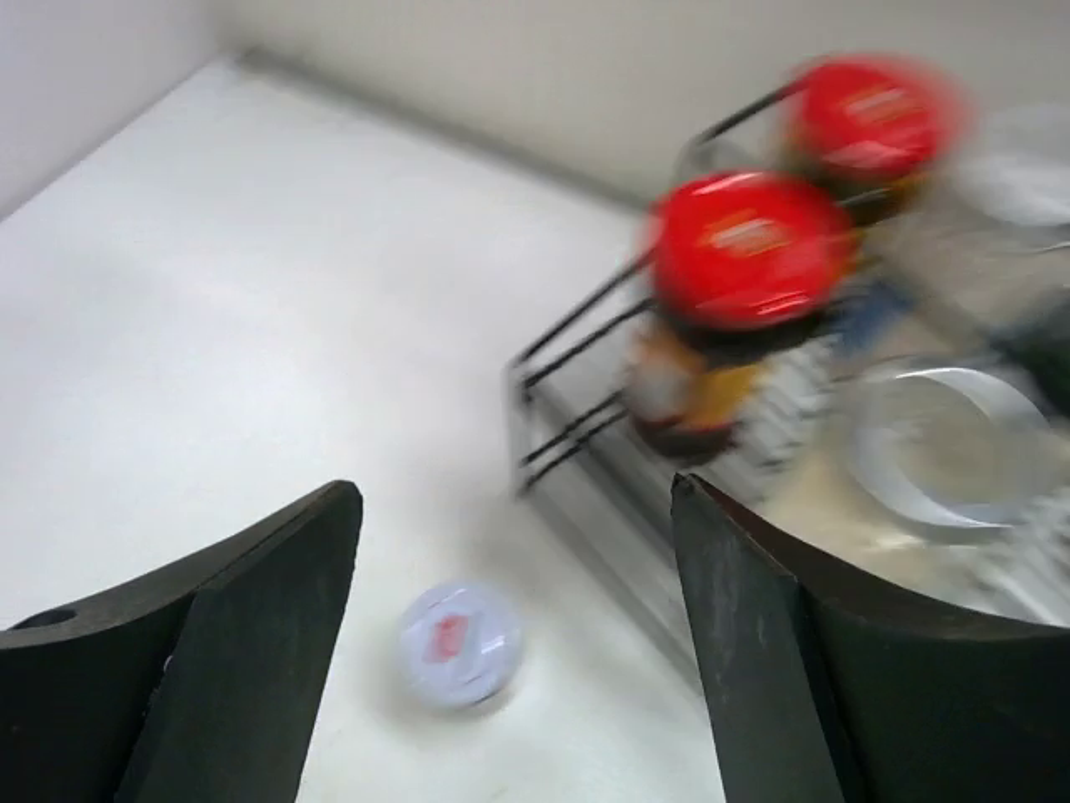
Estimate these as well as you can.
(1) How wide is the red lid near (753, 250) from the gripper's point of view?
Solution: 0.068 metres
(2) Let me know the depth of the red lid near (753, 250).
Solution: 0.224 metres
